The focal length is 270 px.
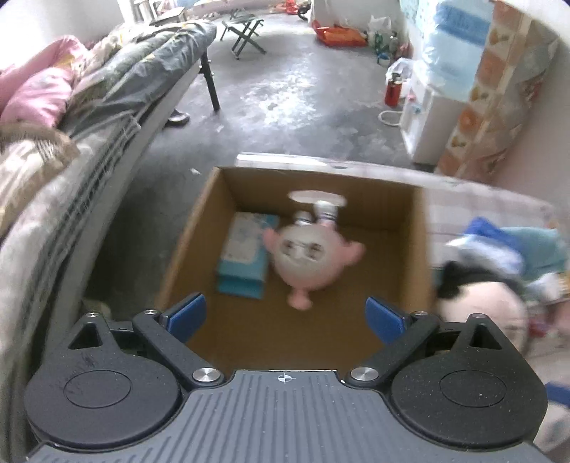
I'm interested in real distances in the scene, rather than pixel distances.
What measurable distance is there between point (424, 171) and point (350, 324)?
0.874 meters

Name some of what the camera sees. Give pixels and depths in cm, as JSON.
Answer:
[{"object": "light-blue tissue pack", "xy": [246, 249], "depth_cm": 38.1}, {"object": "open cardboard box", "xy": [420, 249], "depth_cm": 26.9}, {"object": "pink plush toy", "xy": [306, 256], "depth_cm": 31.4}]

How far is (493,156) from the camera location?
1.888 feet

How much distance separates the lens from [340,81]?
1.352m

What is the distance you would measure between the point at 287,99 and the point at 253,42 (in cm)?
81.5

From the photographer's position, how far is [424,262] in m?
0.255

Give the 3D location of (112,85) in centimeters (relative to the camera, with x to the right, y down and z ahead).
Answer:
(-46.7, -40.1, 52.1)

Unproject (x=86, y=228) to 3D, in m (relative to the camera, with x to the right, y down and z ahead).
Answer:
(-0.515, -0.017, 0.549)

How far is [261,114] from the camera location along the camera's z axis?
122.4 cm

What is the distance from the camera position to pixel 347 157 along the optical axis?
103.7 centimetres

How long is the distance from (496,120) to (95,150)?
975 millimetres

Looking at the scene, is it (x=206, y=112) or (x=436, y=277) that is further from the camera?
(x=206, y=112)

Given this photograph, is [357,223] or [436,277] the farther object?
[357,223]

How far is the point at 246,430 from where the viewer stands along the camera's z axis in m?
0.041

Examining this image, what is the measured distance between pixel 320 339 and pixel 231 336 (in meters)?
0.119

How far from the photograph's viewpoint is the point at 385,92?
1277 millimetres

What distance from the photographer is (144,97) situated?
586 mm

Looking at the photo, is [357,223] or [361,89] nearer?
[357,223]
